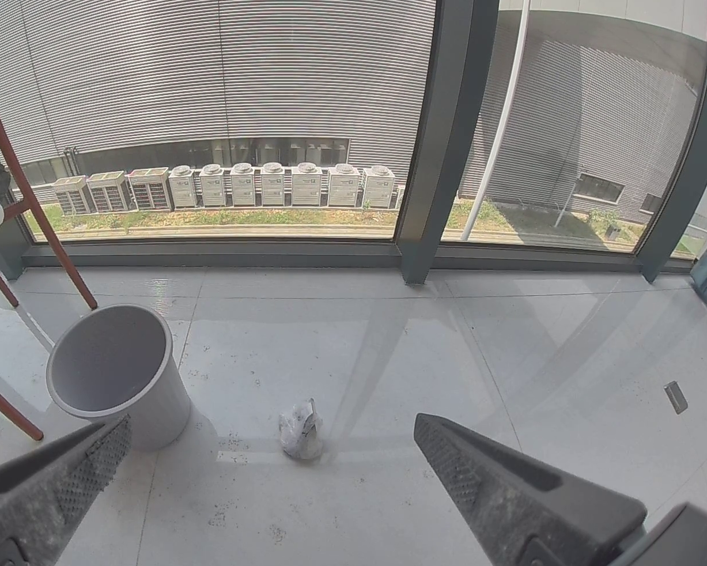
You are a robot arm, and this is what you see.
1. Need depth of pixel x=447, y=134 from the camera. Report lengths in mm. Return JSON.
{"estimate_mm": 682}
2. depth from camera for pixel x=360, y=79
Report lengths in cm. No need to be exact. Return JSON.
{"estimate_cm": 70}
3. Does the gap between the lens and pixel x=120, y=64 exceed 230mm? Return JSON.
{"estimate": true}
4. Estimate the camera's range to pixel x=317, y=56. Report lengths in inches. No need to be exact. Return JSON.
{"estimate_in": 25}
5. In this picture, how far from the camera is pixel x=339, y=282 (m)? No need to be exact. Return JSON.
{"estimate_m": 0.94}
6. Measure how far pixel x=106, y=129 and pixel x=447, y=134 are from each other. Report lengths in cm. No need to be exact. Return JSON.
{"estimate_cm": 93}
